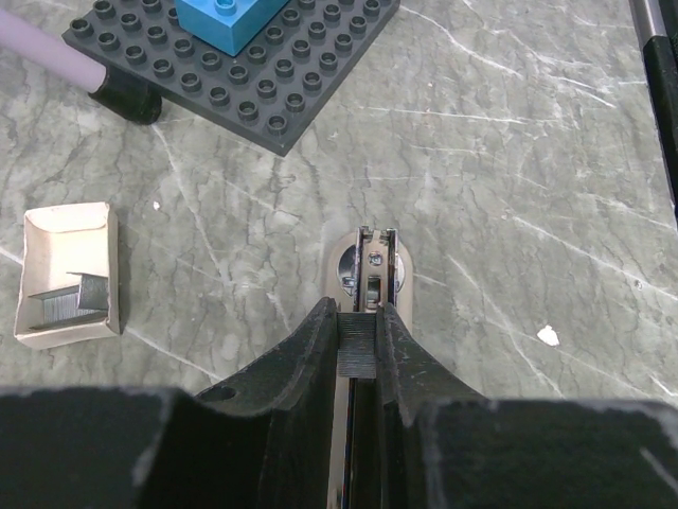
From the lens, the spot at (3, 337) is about 7.3 in away.
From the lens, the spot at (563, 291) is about 7.9 in away.
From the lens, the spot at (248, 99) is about 8.7 in away.
